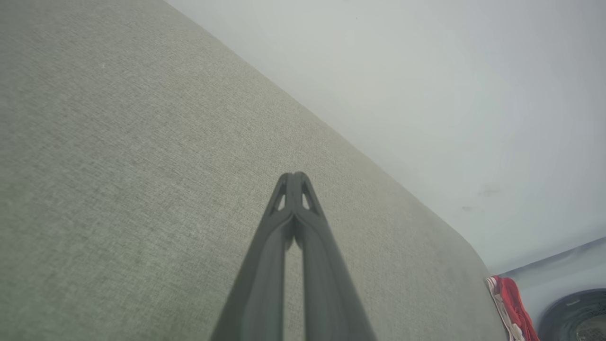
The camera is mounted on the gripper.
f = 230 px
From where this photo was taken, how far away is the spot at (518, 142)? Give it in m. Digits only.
0.654

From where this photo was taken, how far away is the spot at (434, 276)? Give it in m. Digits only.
0.351

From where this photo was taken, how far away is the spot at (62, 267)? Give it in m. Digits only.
0.119

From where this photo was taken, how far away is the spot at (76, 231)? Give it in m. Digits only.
0.130

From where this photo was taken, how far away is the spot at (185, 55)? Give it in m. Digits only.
0.295

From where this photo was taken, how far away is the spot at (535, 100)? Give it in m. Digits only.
0.579

